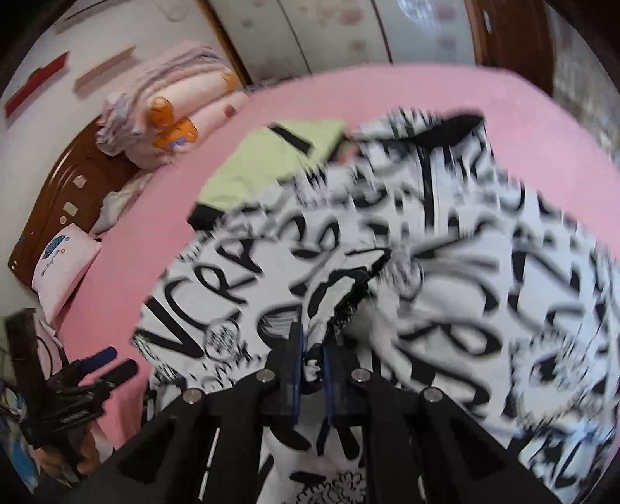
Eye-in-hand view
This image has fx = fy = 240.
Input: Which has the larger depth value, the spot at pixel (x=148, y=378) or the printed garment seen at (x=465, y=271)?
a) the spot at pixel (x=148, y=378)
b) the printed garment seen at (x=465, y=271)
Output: a
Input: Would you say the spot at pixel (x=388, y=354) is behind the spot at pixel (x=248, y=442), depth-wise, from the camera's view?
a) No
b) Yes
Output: b
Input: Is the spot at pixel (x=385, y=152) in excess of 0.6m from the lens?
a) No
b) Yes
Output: a
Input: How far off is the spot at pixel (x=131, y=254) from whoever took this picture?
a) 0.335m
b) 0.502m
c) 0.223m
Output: b
